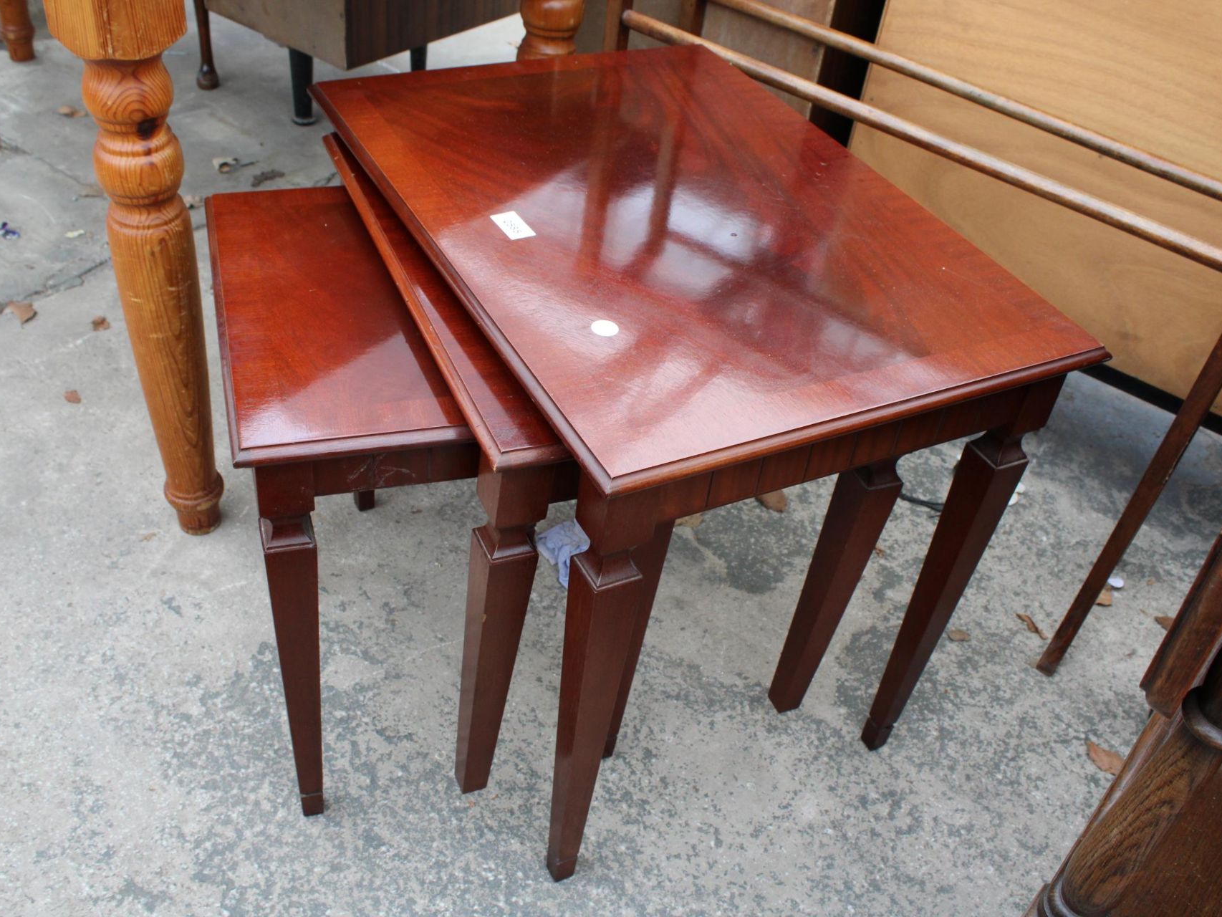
How far into the scene is the dark table leg at (591, 678), counting from the camera?
=> 1.4 m or so.
Quick one: how much further out is point (1086, 513) than point (321, 289)?
=> My estimate is 0.7 m.
What distance is the large mahogany table at (709, 336) from the camera at?
=> About 1.4 m.
Tell me how far into the scene the wooden rail at (956, 152) sits, measured from the camera.
=> Estimated at 1.8 m.
